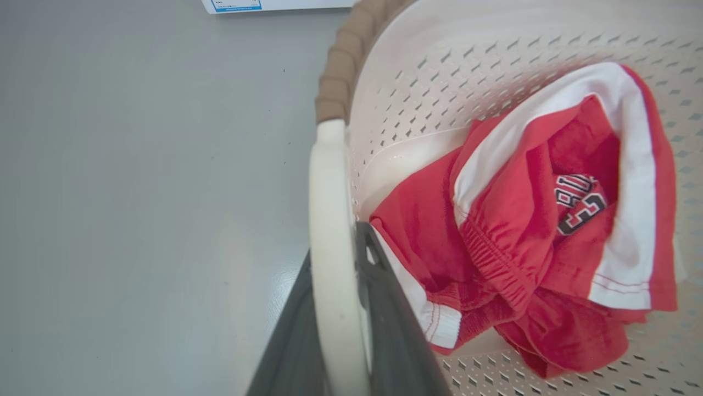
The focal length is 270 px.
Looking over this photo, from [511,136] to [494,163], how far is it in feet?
0.066

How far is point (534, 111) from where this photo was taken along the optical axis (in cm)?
16.6

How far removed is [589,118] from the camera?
0.559ft

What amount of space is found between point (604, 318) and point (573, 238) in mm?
56

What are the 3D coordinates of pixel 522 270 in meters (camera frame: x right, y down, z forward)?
(0.099, 0.036, 0.153)

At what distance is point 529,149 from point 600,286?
3.70 inches

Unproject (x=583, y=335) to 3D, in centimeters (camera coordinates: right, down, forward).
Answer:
(15.1, 8.2, 16.6)

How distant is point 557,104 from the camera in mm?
164

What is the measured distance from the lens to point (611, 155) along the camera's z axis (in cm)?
16.6

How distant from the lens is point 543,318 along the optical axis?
17.3cm

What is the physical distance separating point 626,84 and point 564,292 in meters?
0.134

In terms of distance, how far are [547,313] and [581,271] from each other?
3.5 cm

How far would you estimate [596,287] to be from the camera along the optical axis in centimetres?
15.6

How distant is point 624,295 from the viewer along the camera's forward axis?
149 millimetres

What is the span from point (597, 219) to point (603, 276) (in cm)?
3.6

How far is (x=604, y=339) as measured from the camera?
0.164m

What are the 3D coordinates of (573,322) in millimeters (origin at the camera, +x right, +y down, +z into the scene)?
(145, 75, 169)

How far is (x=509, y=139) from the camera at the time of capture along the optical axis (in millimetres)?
172
